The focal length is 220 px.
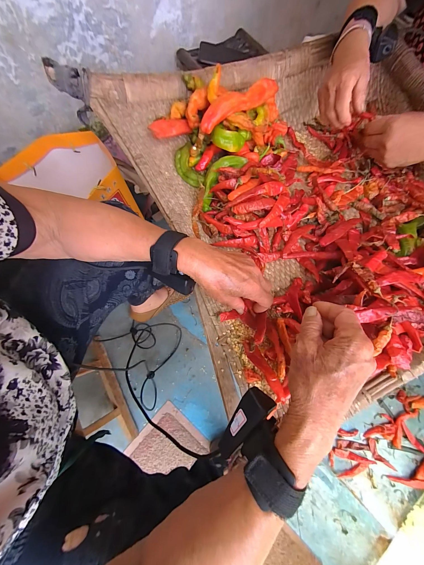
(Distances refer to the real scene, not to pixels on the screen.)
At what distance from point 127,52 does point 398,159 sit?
76.5 cm

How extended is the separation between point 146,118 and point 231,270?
1.207 ft

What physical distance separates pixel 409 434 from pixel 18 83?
1.421 m

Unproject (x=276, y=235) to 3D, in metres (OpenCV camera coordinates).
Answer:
(0.120, -0.084, 0.398)

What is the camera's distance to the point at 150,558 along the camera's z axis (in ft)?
0.565

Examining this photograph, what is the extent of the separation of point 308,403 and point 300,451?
0.114ft

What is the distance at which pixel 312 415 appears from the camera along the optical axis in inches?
6.52

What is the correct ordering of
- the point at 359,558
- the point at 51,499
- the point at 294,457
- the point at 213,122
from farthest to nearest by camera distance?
the point at 359,558
the point at 213,122
the point at 51,499
the point at 294,457

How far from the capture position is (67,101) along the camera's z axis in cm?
63.2

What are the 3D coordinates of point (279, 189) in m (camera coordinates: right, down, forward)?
(0.116, -0.154, 0.370)

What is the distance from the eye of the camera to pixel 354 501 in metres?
0.583

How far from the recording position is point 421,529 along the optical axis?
537mm

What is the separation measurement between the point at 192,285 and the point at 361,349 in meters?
0.219

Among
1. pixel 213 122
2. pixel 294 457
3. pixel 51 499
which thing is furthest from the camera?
pixel 213 122

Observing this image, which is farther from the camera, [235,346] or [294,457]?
[235,346]

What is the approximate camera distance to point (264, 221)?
35.0cm

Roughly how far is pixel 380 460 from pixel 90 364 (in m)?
0.906

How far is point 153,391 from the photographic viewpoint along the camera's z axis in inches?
25.72

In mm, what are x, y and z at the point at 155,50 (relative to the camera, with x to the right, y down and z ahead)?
(-165, -693, 689)

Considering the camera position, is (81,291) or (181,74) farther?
(181,74)

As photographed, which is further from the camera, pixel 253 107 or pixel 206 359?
pixel 206 359

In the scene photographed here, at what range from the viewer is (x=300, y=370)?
189 millimetres

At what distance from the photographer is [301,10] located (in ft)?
2.711
